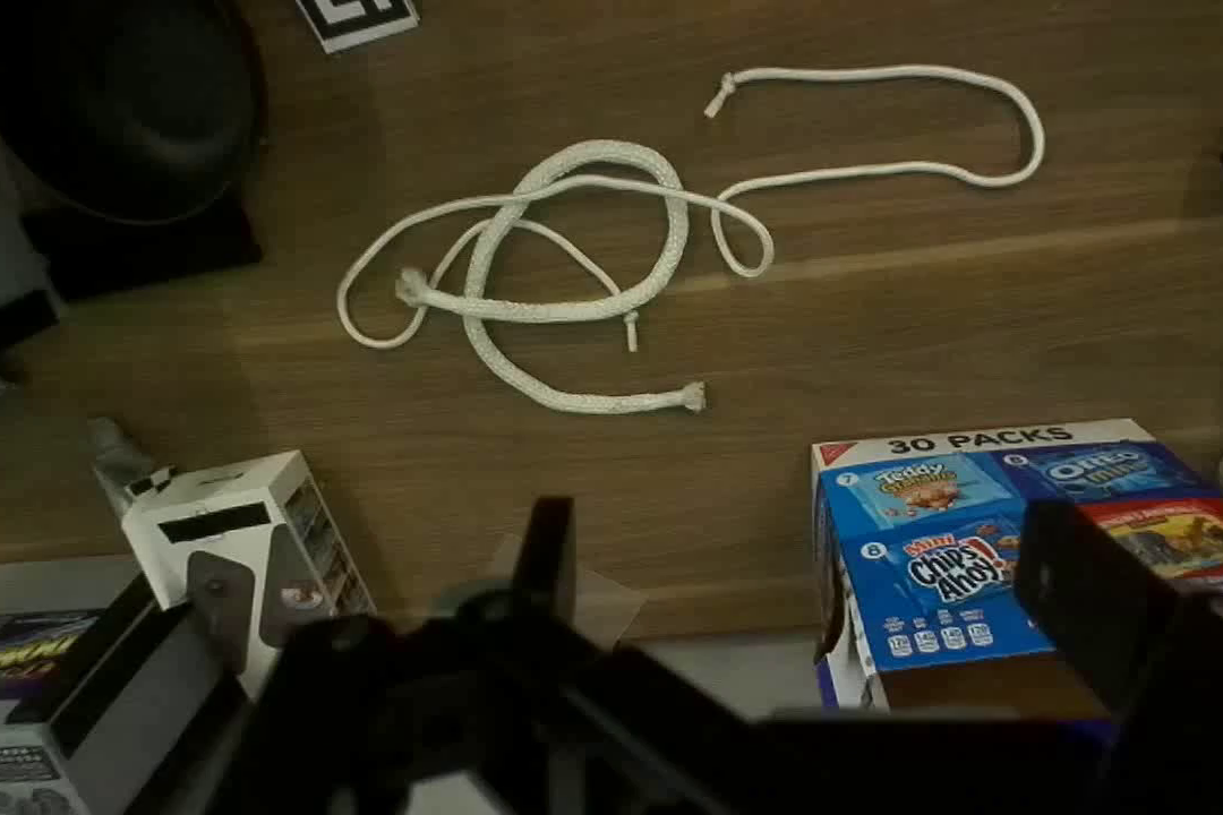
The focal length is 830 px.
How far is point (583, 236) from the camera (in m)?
0.581
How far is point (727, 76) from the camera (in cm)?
52.6
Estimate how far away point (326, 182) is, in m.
0.573
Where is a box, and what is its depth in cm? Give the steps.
Pixel: (229, 528)
Opposite edges: (170, 607), (335, 525)
Span in pixels = √((335 - 170)² + (607 - 525)²) = 184 px
Physical span ≈ 14.2 cm
Distance from the camera = focal length · physical span / span in pixels = 830 · 14.2 / 184 = 64.1 cm
